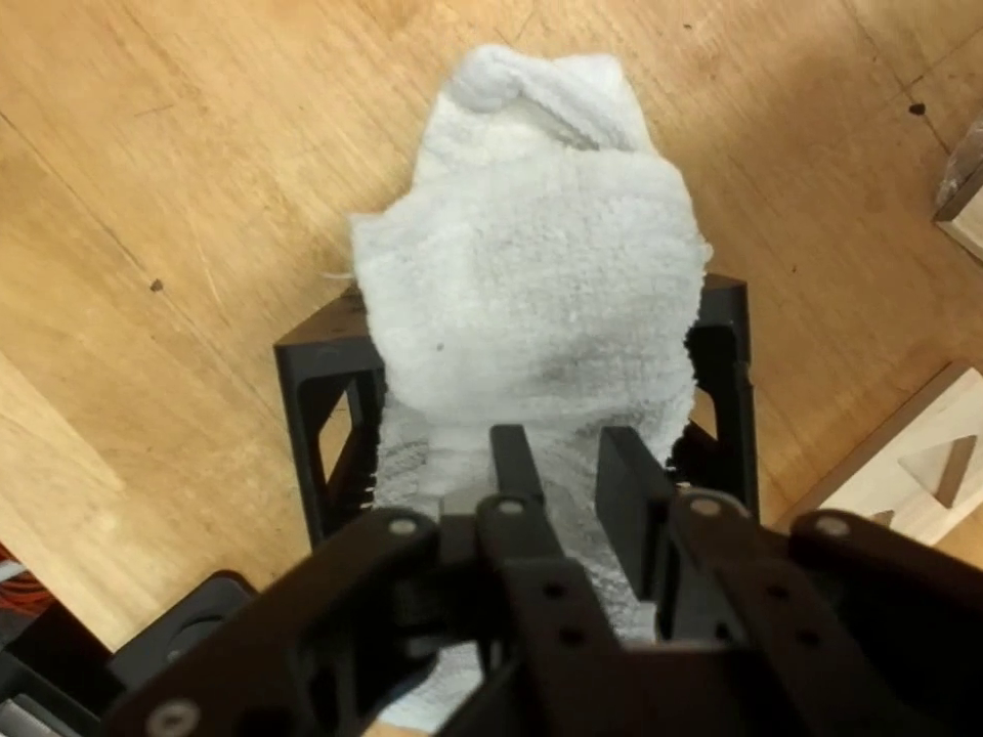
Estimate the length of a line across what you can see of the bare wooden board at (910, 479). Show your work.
Actual size ≈ 5.7 cm
Endpoints: (870, 436), (953, 527)
Size in pixels = sqrt((953 - 870)^2 + (527 - 436)^2) = 123 px
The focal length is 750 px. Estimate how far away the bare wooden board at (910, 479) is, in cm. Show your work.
Distance = focal length * actual size / size in pixels = 750 * 5.7 / 123 = 34.8 cm
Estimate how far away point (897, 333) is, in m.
0.341
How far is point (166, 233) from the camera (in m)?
0.338
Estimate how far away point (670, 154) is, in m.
0.327
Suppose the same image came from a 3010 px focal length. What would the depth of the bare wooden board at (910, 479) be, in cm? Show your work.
Distance = focal length * actual size / size in pixels = 3010 * 5.7 / 123 = 139.5 cm
